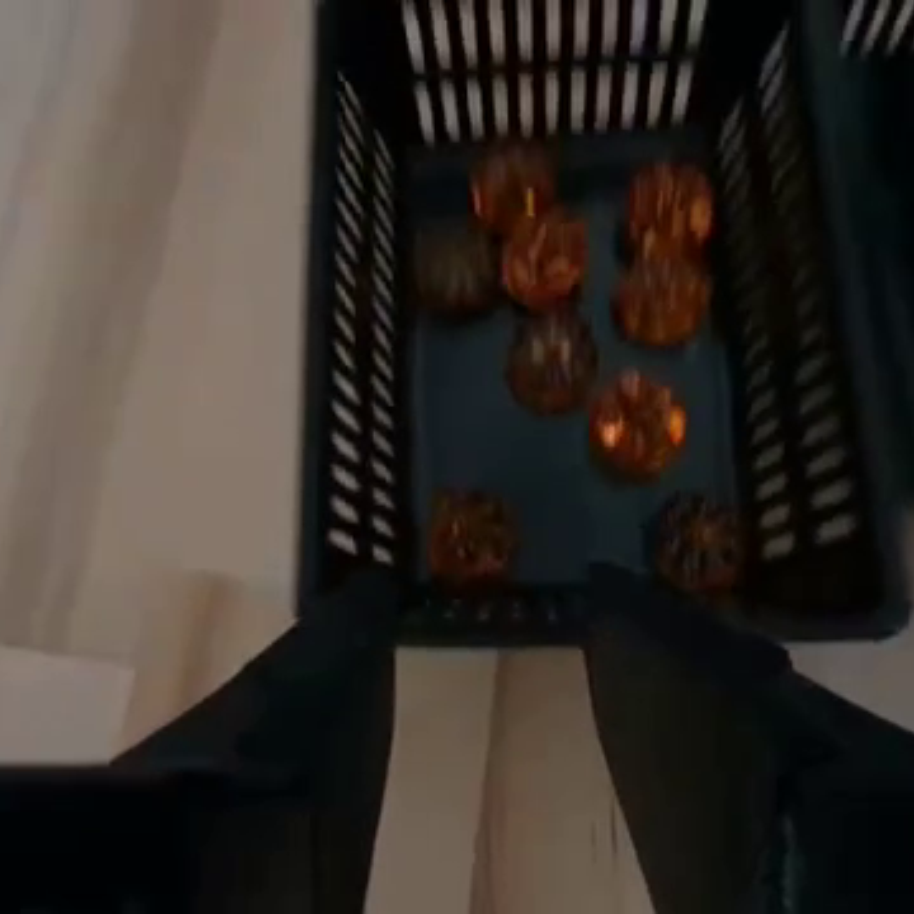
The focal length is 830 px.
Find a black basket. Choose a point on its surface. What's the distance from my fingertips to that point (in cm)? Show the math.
Where the fingertips would meet: at (508, 608), depth ≈ 11.0 cm
Black basket: at (633, 85), depth ≈ 22.1 cm
Ahead = object depth − fingertip depth = 22.1 − 11.0 = 11.1 cm
Right of the fingertips ≈ 4.4 cm
Down from the fingertips ≈ -12.1 cm
Total distance = √(ahead² + right² + down²) = √(11.1² + 4.4² + (-12.1)²) = 17.0 cm
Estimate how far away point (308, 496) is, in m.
0.156
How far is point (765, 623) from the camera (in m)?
0.167
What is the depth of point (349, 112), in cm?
19.0
